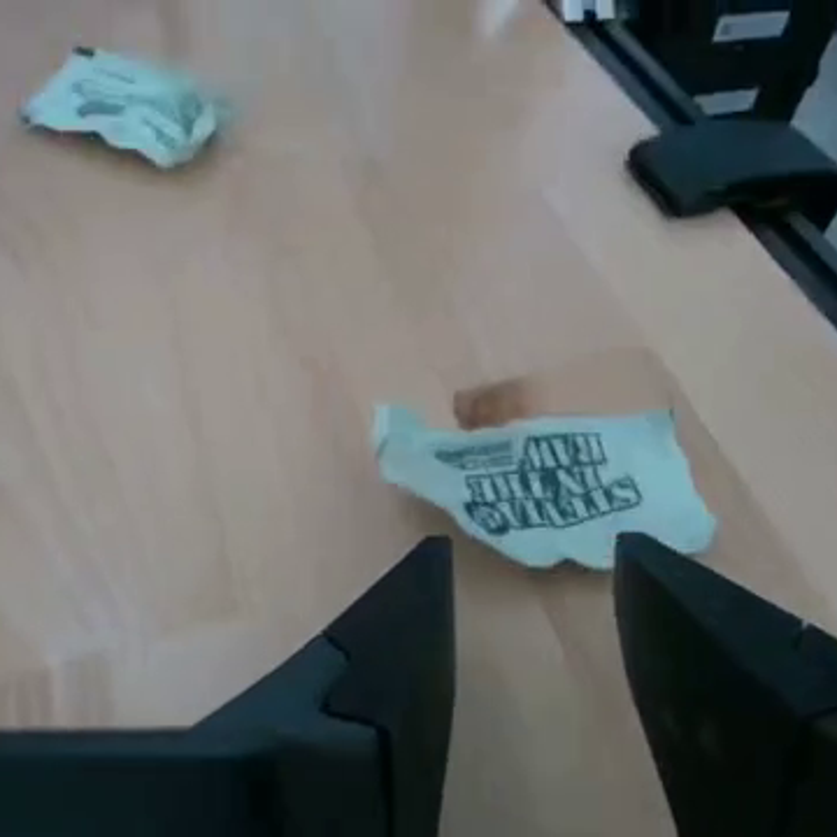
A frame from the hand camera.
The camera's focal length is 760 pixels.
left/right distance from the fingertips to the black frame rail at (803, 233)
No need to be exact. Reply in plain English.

About 71 mm to the right.

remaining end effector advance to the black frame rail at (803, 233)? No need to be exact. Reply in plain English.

87 mm along the approach axis.

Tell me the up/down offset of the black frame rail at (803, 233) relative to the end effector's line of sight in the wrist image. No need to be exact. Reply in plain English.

I'd say 37 mm up.

